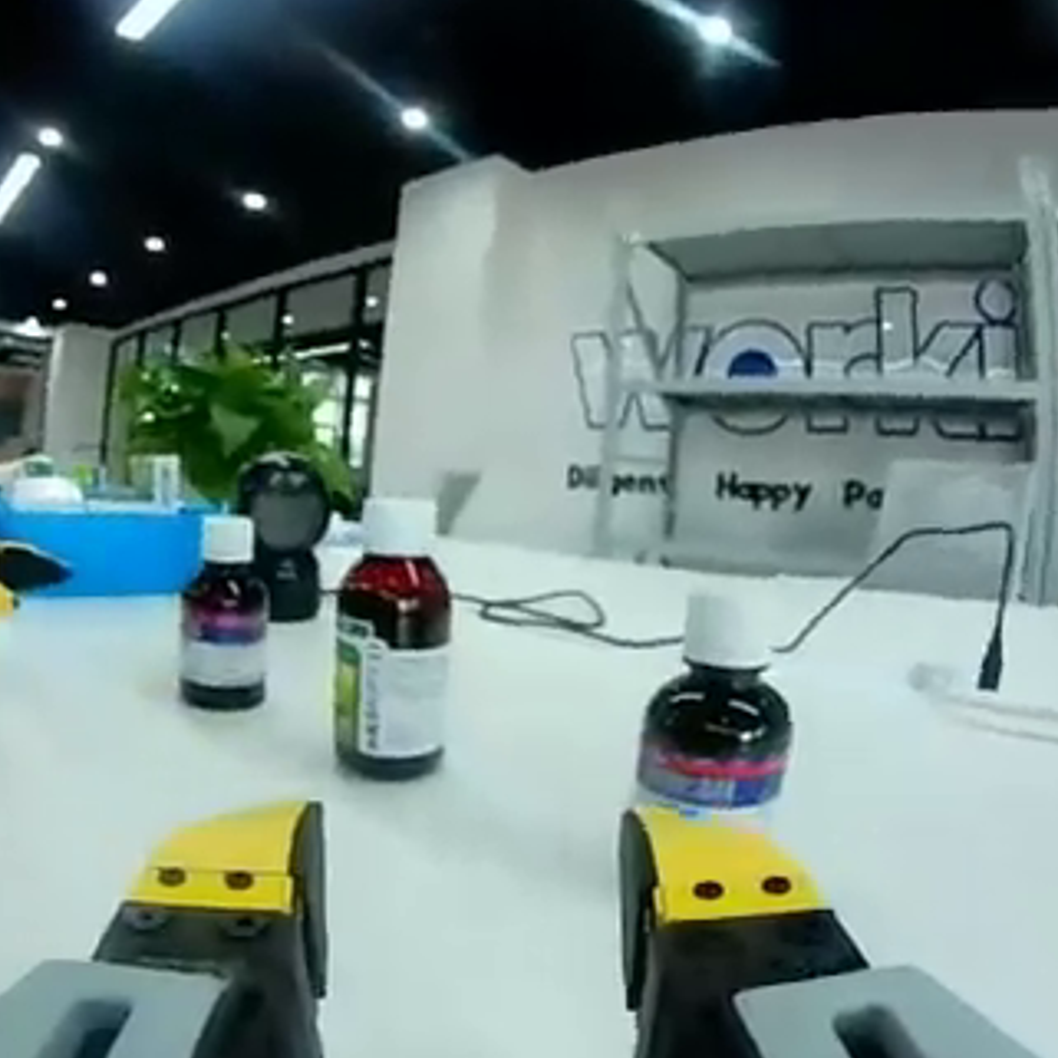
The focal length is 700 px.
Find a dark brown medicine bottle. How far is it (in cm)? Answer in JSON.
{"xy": [390, 598], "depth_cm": 26.7}
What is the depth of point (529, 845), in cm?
22.2
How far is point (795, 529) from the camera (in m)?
2.536
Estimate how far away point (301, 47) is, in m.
2.673
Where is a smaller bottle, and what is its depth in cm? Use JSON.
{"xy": [222, 604], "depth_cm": 32.3}
